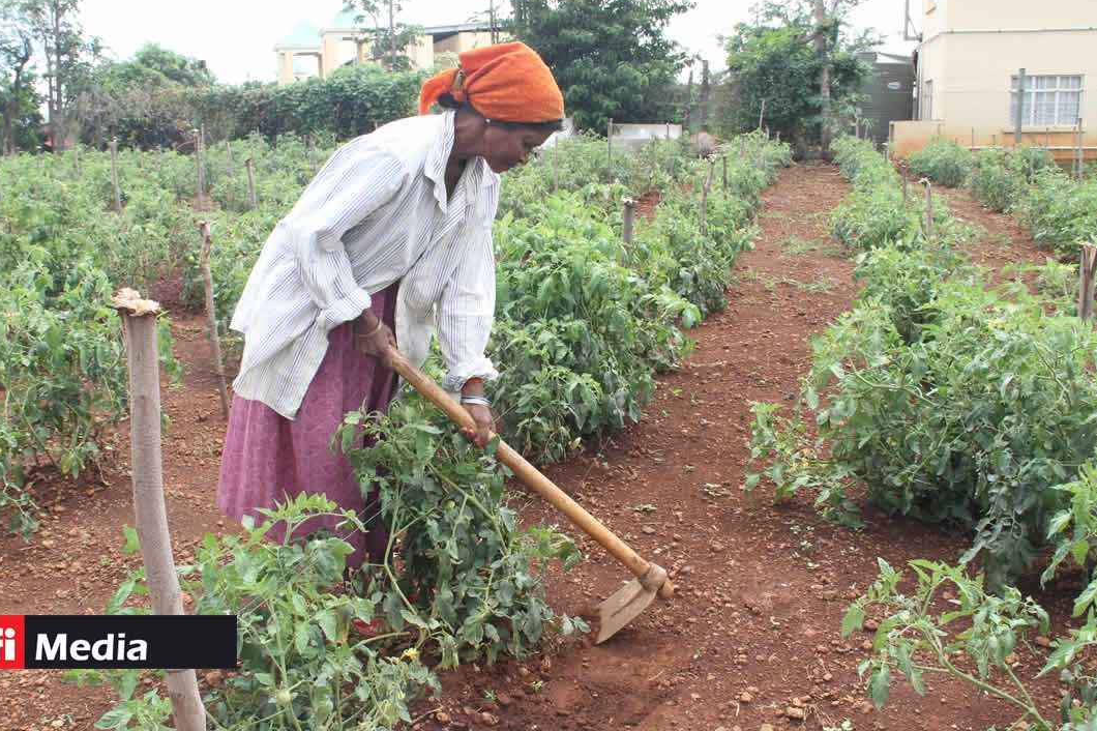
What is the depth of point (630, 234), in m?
4.801
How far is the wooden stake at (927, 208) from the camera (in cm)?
580.7
